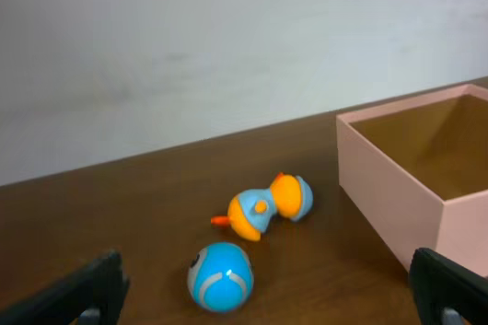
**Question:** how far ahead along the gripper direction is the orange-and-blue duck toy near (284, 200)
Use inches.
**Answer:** Ignoring sideways offset, the orange-and-blue duck toy near (284, 200) is ahead of the fingertips along the tool axis by 8.7 in.

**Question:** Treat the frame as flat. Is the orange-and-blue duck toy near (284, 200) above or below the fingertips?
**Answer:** The orange-and-blue duck toy near (284, 200) appears above the fingertips in the frame.

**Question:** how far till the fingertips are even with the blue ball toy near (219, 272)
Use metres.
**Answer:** In the gripper's forward direction, the gap from the tips to the blue ball toy near (219, 272) measures 0.111 m.

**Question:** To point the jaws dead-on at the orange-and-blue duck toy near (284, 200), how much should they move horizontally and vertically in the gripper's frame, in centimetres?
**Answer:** To line the gripper up with the orange-and-blue duck toy near (284, 200) in its own frame, it should move 1.7 cm to the right and 12.2 cm down.

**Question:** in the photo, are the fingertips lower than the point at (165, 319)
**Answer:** No.

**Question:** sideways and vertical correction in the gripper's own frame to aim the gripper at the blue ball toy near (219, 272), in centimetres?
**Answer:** The in-plane displacement from the gripper axis to the blue ball toy near (219, 272) amounts to 4.2 cm to the left and 12.2 cm down.

